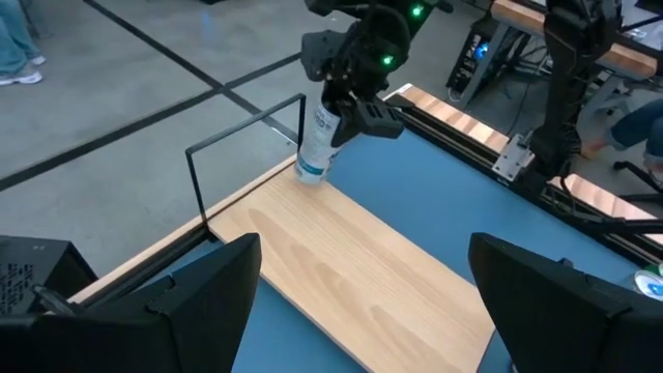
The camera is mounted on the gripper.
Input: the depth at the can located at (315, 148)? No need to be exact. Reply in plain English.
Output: Depth: 20 inches.
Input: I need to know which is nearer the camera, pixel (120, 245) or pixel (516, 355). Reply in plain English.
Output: The closer one is pixel (516, 355).
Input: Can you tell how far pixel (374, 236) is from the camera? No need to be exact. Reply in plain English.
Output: 21 inches, roughly.
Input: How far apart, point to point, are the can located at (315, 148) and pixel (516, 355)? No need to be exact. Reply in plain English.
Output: Around 17 inches, point to point.
